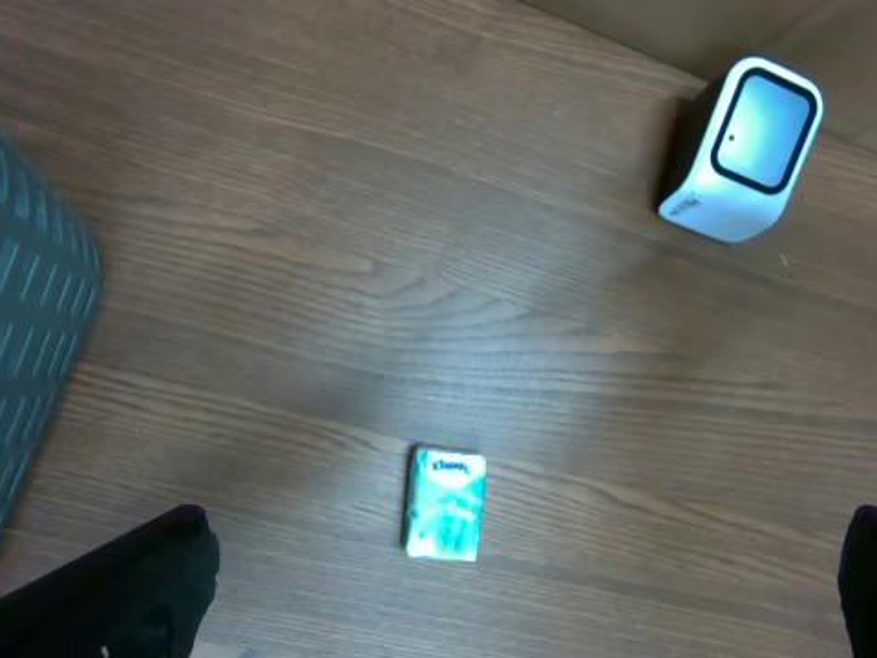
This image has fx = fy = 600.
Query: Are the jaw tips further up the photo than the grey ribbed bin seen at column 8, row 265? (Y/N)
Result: N
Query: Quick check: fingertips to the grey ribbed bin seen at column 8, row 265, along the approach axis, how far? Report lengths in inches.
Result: 6.5 inches
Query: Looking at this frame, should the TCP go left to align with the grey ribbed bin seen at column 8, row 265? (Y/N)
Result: Y
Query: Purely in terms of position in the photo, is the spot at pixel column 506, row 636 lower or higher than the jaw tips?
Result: lower
